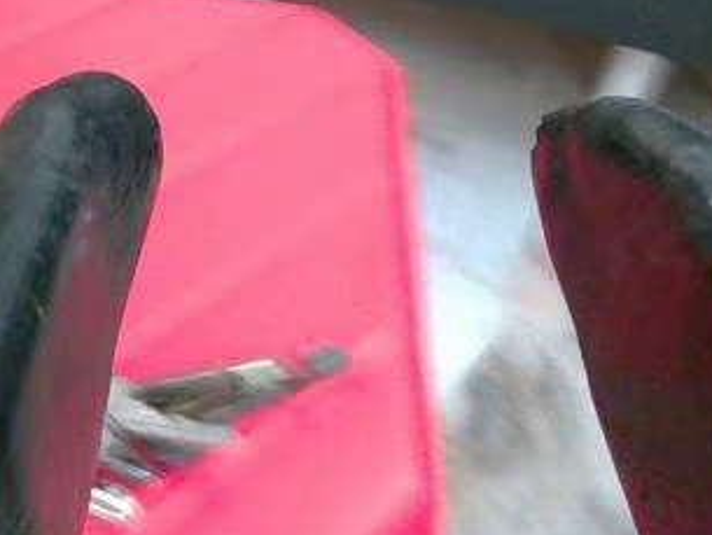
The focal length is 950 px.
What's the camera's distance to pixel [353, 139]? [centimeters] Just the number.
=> 33.6
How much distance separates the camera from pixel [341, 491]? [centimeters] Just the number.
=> 24.3
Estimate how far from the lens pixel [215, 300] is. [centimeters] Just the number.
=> 27.5
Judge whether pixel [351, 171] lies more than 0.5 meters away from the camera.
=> No.
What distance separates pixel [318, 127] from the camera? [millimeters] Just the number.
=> 338
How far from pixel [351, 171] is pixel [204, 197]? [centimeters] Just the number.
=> 5.2
